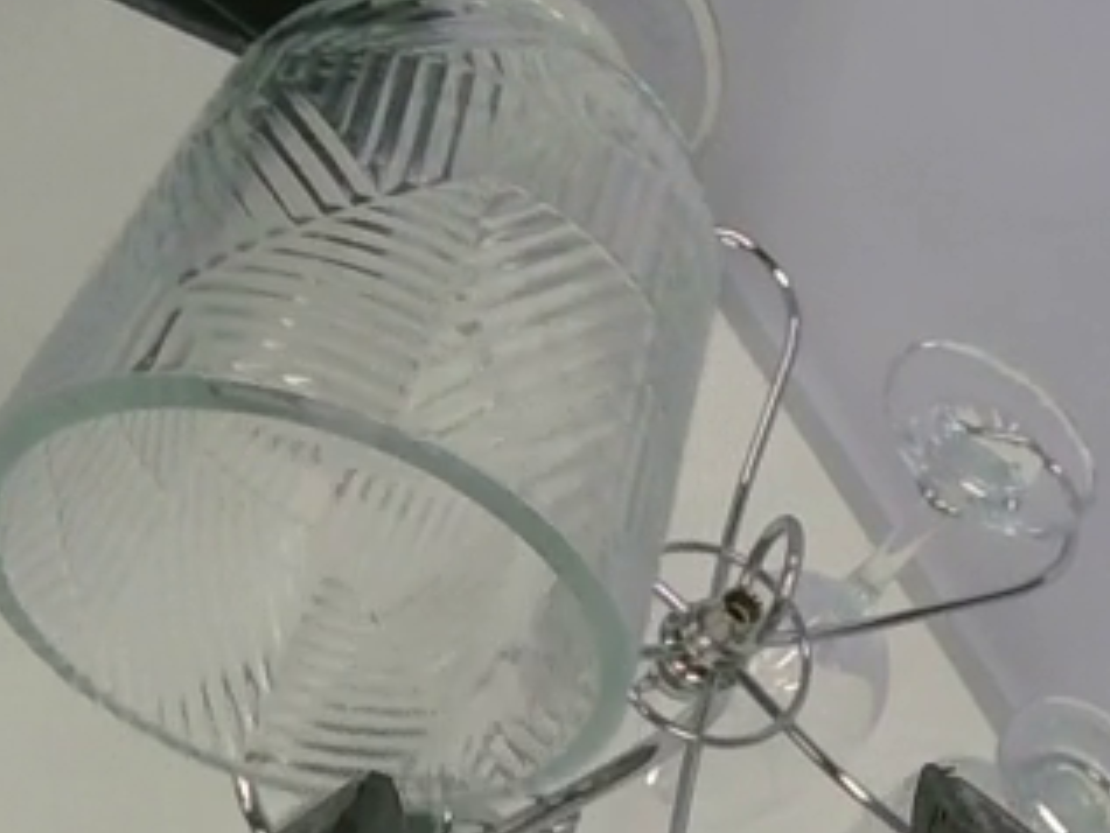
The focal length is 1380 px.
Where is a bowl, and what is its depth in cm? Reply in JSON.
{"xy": [344, 365], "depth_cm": 12.2}
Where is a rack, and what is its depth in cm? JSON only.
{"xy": [712, 628], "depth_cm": 33.5}
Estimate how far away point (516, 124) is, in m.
0.143
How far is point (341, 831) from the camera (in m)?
0.123
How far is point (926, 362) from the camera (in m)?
0.785
